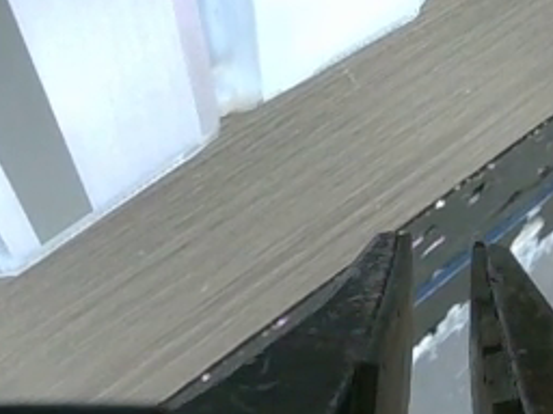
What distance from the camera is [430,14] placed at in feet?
0.921

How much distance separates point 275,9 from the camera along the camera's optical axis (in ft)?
0.702

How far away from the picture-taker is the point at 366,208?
1.105ft

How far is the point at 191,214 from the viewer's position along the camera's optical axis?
10.55 inches

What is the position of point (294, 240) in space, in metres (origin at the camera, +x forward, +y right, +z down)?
(0.317, 0.007, 0.011)

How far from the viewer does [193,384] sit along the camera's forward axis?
1.091 feet

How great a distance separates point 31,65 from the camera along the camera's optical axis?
0.582 ft

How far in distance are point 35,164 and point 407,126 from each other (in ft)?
0.503

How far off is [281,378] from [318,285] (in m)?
0.266

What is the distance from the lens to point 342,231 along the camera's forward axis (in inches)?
13.25

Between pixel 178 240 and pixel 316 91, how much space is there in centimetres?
5.7

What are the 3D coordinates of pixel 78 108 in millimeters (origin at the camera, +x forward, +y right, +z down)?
(192, -38, -20)

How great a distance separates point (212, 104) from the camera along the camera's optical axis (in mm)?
220

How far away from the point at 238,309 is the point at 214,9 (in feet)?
0.466

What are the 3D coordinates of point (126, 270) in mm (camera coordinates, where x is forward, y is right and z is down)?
(265, -39, 17)

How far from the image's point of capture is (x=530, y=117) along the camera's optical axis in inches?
15.12
